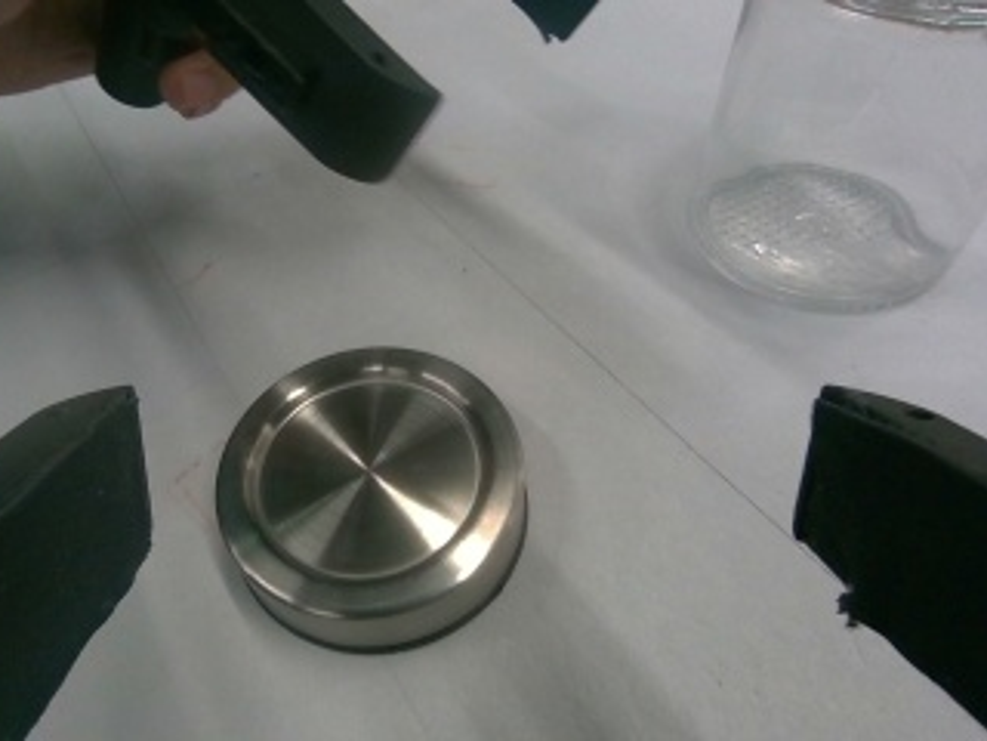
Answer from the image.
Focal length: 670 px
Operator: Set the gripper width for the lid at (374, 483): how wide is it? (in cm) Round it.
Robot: I'd put it at 7 centimetres.
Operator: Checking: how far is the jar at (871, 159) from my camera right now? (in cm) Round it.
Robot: It's roughly 17 centimetres from the lens.
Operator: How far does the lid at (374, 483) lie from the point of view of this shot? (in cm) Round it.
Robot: Roughly 15 centimetres from the viewpoint.
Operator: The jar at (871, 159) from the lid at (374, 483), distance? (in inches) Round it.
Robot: Straight line: 6 inches.
